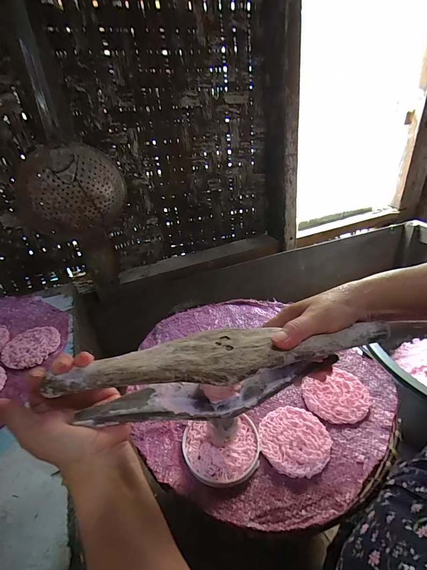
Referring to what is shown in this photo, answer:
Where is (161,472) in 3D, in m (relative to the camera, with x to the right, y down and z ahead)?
(-0.055, 0.198, 0.319)

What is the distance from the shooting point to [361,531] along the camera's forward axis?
24.4cm

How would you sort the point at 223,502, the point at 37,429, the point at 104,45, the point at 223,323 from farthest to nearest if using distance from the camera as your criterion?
the point at 104,45
the point at 223,323
the point at 223,502
the point at 37,429

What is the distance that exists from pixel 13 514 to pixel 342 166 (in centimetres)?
177.2

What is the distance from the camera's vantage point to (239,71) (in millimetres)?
705

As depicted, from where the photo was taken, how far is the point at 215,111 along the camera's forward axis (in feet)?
2.41

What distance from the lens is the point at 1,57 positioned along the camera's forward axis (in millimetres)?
531

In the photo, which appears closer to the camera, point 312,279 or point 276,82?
point 276,82

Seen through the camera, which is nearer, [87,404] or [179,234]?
[87,404]

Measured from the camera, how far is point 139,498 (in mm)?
249

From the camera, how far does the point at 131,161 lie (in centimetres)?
72.3

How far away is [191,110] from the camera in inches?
28.25

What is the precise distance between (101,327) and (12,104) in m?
0.47

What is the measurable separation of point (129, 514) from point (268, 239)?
0.82 metres

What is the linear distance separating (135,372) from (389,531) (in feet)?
0.73

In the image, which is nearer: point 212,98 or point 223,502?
point 223,502

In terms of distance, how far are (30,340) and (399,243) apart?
95.5cm

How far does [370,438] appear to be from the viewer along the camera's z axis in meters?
0.33

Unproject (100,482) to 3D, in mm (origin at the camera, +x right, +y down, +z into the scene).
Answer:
(-93, 161, 246)

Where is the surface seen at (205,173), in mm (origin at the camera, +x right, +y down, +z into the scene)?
(-22, -299, 809)

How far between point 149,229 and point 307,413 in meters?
0.63

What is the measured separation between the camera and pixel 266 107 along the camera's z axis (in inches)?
29.79

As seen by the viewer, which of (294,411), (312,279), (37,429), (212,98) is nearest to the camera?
(37,429)
